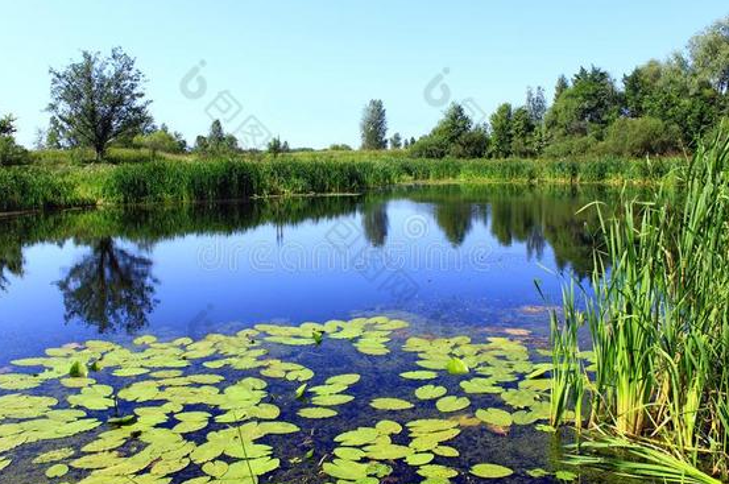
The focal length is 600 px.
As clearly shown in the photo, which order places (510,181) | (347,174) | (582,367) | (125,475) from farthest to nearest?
1. (510,181)
2. (347,174)
3. (582,367)
4. (125,475)

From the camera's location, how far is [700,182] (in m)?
3.23

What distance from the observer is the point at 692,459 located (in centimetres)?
299

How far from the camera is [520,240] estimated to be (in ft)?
38.8

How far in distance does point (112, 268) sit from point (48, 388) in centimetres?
548

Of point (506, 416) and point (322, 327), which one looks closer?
point (506, 416)

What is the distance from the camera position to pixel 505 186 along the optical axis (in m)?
30.4

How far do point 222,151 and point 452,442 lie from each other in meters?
34.2

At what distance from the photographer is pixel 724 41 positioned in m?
48.1

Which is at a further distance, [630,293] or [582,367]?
[582,367]

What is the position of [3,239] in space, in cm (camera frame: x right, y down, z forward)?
(-750, -5, 1228)

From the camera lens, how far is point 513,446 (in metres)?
3.39

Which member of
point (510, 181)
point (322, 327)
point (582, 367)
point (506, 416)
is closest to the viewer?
point (506, 416)

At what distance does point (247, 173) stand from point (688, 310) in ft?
66.1

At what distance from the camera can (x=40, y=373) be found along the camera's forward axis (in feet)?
14.9

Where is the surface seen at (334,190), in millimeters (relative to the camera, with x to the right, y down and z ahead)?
(-1327, -2246, 26021)

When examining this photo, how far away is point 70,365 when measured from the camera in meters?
4.61

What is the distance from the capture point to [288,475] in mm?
3068

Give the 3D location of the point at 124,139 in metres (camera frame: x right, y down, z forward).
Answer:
(-16.29, -6.98, 40.21)

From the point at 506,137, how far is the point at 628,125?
13.2 m

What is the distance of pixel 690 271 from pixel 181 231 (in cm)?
1200

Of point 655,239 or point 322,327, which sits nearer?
point 655,239

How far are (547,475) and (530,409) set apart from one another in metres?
0.75
